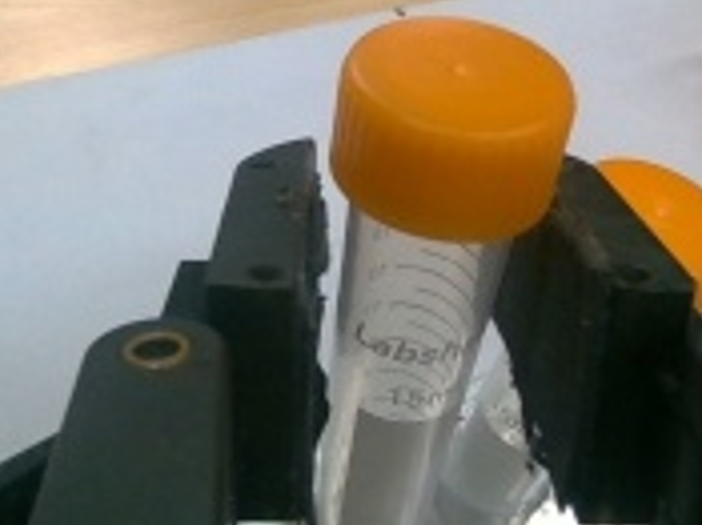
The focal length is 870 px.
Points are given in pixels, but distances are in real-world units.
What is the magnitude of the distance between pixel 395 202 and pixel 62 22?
0.315 m

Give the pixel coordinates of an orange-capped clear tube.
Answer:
(451, 126)

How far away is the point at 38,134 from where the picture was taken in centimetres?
27.9

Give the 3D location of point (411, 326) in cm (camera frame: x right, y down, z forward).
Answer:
(0.6, 0.7, 9.2)

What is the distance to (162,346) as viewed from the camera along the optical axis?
74mm

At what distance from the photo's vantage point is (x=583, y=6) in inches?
15.77

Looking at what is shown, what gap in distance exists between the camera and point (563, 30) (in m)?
0.382

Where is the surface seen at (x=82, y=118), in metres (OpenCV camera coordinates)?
(-0.091, -0.049, 0.288)

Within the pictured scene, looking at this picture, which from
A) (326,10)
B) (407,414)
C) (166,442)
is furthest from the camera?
(326,10)

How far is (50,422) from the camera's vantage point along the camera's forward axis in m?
0.211

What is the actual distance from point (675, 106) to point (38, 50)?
259 millimetres

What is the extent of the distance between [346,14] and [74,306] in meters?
0.220

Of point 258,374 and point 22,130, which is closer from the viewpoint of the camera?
point 258,374

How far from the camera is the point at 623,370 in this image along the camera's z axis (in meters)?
0.079

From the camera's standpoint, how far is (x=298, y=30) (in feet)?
1.138

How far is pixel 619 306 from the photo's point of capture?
7.6 cm

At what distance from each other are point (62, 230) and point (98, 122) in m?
0.052

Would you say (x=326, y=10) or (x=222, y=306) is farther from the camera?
(x=326, y=10)
